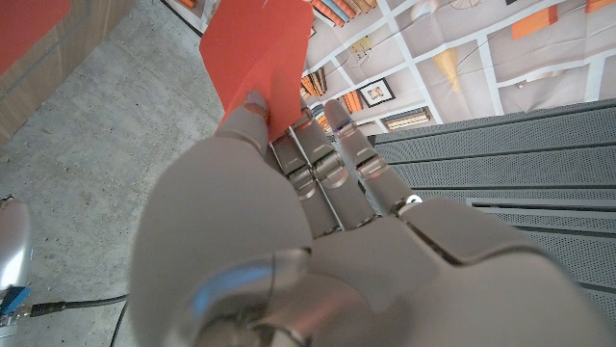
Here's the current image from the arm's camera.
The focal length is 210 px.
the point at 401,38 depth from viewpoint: 56.1 cm
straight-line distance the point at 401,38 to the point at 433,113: 28.6 cm
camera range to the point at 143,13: 71.9 cm
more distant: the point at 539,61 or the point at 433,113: The point at 433,113
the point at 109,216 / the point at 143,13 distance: 61.8 cm
